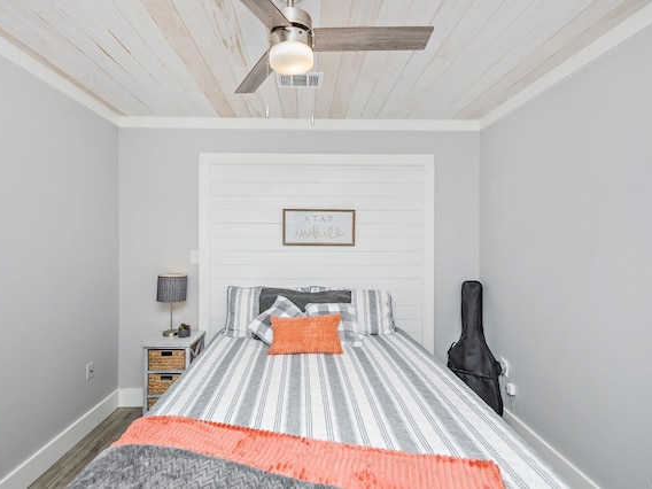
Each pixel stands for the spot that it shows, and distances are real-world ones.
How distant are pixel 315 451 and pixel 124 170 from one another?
2.86m

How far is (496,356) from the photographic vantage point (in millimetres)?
2936

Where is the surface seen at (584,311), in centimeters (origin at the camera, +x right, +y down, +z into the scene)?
(145, 38, 207)

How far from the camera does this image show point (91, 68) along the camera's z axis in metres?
2.17

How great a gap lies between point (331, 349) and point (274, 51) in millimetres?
1718

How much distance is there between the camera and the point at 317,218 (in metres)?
3.19

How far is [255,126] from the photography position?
10.3 ft

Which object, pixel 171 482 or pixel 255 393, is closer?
pixel 171 482

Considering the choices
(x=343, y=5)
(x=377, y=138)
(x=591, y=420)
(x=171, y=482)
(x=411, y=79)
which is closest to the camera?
(x=171, y=482)

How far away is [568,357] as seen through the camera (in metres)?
2.19

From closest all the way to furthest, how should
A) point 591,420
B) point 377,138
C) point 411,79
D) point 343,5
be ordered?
point 343,5 → point 591,420 → point 411,79 → point 377,138

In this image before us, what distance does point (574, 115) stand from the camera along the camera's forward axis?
2.14 metres

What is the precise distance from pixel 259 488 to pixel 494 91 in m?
2.73

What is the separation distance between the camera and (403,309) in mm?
3243

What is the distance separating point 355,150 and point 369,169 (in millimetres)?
203

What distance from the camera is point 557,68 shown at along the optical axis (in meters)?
2.24

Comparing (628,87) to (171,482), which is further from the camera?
(628,87)

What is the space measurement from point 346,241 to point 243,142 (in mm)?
1252

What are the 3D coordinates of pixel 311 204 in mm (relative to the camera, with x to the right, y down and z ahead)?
(-131, -351, 3191)

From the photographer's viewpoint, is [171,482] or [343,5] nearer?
[171,482]

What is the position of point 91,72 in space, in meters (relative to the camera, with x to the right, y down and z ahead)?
(-1.48, -1.08, 2.23)

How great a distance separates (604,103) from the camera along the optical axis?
6.37 feet

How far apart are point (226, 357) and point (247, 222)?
1.30 m
